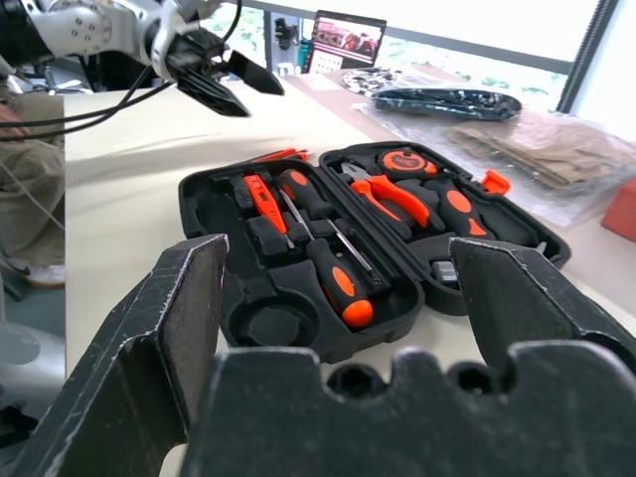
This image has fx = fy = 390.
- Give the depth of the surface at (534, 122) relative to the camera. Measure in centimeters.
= 57.2
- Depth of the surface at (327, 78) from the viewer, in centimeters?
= 82.2
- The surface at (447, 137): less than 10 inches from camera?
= No
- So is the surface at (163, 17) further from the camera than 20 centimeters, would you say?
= Yes
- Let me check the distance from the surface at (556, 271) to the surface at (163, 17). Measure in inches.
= 16.4
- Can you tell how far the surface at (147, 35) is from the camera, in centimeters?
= 38.1
